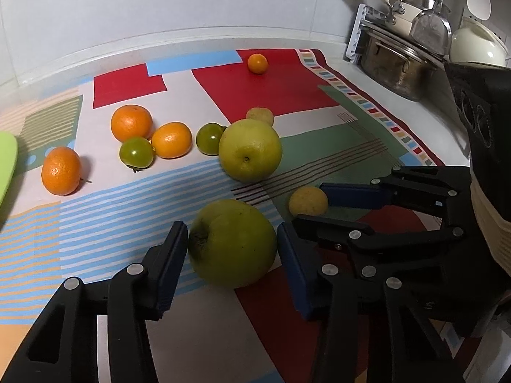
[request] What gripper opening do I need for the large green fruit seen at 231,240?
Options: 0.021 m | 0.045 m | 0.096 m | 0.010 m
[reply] 0.045 m
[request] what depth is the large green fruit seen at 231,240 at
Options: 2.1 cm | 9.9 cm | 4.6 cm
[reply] 9.9 cm
